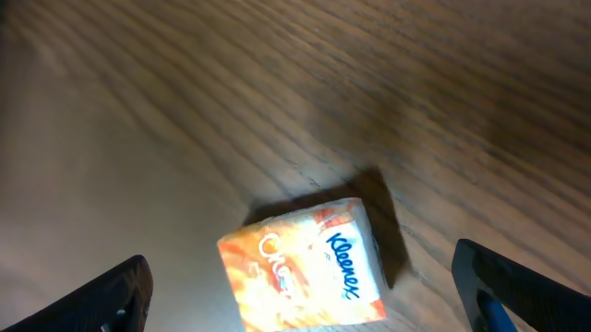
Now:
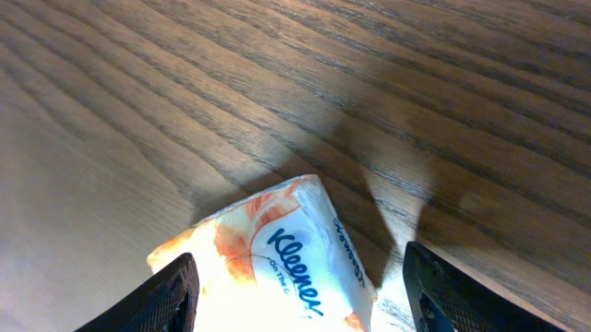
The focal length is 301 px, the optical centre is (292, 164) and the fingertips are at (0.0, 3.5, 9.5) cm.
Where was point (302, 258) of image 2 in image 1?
[350, 255]
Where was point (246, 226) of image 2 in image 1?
[312, 228]
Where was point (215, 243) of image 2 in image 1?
[284, 237]
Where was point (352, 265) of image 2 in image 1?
[379, 267]
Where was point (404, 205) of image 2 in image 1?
[422, 232]
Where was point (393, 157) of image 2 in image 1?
[417, 196]
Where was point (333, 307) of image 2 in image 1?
[367, 293]
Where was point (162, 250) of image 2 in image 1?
[233, 238]
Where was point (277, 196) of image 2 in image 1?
[340, 210]
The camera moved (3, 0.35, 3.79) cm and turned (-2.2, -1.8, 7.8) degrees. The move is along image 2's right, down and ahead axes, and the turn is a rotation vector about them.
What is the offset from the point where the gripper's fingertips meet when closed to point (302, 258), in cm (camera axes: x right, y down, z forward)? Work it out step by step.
Same point in image 1: (350, 255)
Lens distortion: small
Corrected for the turn = (350, 255) rotated by (2.2, 1.8, -7.8) degrees = (370, 234)
Disparity in x = 370 - 302 = 68 px
Pixels from centre = 370 - 292 = 78 px
Depth = (focal length * move right - pixels from centre * move ahead) / disparity = (301 * 3 - 78 * 3.79) / 68 = (903 - 295.62) / 68 = 607.38 / 68 = 8.9 cm
Right of the camera = (x - centre x) * depth / focal length = (302 - 292) * 8.9 / 301 = 0.3 cm
Down from the camera = (y - centre y) * depth / focal length = (258 - 164) * 8.9 / 301 = 2.8 cm
Offset = (right, down, depth) - fingertips = (0.3, 2.8, 8.9) - (0.0, 3.5, 9.5) = (0.3, -0.7, -0.6) cm
Between the fingers? yes
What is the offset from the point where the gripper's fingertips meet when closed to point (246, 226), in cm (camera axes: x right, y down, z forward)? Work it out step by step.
Same point in image 1: (312, 228)
Lens distortion: small
Corrected for the turn = (312, 228) rotated by (2.2, 1.8, -7.8) degrees = (329, 212)
Disparity in x = 329 - 246 = 83 px
Pixels from centre = 329 - 292 = 37 px
Depth = (focal length * move right - pixels from centre * move ahead) / disparity = (301 * 3 - 37 * 3.79) / 83 = (903 - 140.23) / 83 = 762.77 / 83 = 9.2 cm
Right of the camera = (x - centre x) * depth / focal length = (246 - 292) * 9.2 / 301 = -1.4 cm
Down from the camera = (y - centre y) * depth / focal length = (226 - 164) * 9.2 / 301 = 1.9 cm
Offset = (right, down, depth) - fingertips = (-1.4, 1.9, 9.2) - (0.0, 3.5, 9.5) = (-1.4, -1.6, -0.3) cm
Between the fingers? maybe
